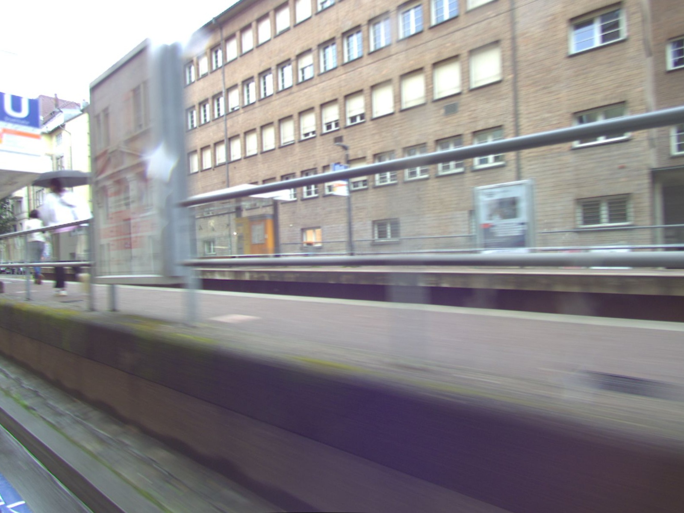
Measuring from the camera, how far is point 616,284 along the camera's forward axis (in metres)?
8.13

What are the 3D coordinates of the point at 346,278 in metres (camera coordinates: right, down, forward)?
(0.10, 0.58, 11.99)

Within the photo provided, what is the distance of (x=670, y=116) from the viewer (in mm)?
1350

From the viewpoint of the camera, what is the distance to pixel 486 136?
167 cm

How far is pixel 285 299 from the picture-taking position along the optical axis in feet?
15.7

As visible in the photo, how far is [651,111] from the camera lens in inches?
53.3

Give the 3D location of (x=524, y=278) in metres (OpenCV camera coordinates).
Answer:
(3.77, 0.45, 9.07)

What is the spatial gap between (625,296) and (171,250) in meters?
8.76

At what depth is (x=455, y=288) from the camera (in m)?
10.6

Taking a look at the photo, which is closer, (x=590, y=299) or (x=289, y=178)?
(x=289, y=178)

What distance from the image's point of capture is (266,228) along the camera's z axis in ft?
8.03

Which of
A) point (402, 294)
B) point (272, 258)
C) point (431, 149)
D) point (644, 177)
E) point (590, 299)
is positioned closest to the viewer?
point (431, 149)

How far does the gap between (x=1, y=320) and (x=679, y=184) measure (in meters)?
22.5

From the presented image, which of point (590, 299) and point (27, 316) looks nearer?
point (27, 316)

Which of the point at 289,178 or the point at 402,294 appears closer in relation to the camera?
the point at 289,178

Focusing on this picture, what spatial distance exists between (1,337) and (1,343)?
20 cm

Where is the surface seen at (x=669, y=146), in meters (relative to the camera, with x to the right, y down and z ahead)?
(13.46, -4.40, 18.32)

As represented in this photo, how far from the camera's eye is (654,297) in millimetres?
8361

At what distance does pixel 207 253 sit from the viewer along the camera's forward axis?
2834 mm

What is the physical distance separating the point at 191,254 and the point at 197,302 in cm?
174

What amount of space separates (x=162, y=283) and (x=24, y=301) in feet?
12.2

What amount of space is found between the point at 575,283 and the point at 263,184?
26.1 ft

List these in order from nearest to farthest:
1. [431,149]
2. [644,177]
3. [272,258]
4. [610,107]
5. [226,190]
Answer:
[610,107] → [431,149] → [272,258] → [226,190] → [644,177]
